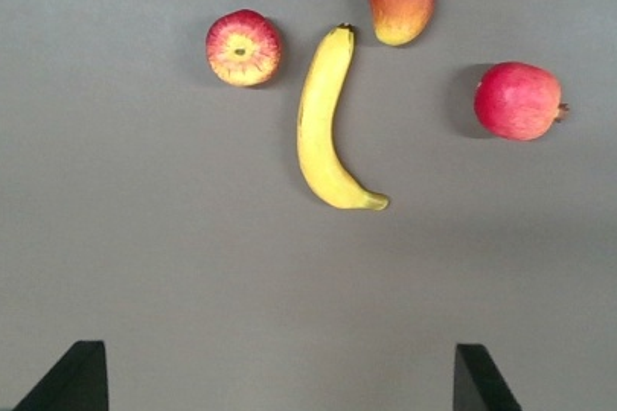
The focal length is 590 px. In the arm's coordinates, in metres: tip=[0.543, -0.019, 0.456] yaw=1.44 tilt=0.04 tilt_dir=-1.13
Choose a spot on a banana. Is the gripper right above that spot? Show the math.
Banana: at (323, 171)
Going straight down, the gripper lands at: (322, 166)
Gap right in the picture ≈ 0.002 m
Gap up in the picture ≈ -0.006 m
Picture right, in the arm's axes = (cos(yaw), sin(yaw)) = (cos(1.44), sin(1.44)) = (0.130, 0.991)
Picture up, in the arm's axes = (-sin(yaw), cos(yaw)) = (-0.991, 0.130)
Move = gap right × picture right + gap up × picture up = 0.002 × (0.130, 0.991) + (-0.006) × (-0.991, 0.130) = (0.006, 0.001) m
Goal = tip + move = (0.543, -0.019) + (0.006, 0.001) = (0.549, -0.018) m
Distance to move = √(0.006² + 0.001²) = 0.006 m
Lined up (within 0.02 m)? 0.006 < 0.02, so yes
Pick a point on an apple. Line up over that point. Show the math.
Apple: at (242, 44)
Going straight down, the gripper lands at: (322, 166)
Gap right in the picture ≈ -0.069 m
Gap up in the picture ≈ 0.119 m
Picture right, in the arm's axes = (cos(yaw), sin(yaw)) = (cos(1.44), sin(1.44)) = (0.130, 0.991)
Picture up, in the arm's axes = (-sin(yaw), cos(yaw)) = (-0.991, 0.130)
Move = gap right × picture right + gap up × picture up = -0.069 × (0.130, 0.991) + 0.119 × (-0.991, 0.130) = (-0.127, -0.053) m
Goal = tip + move = (0.543, -0.019) + (-0.127, -0.053) = (0.416, -0.072) m
Distance to move = √((-0.127)² + (-0.053)²) = 0.138 m
Already lined up (within 0.02 m)? 0.138 ≥ 0.02, so no
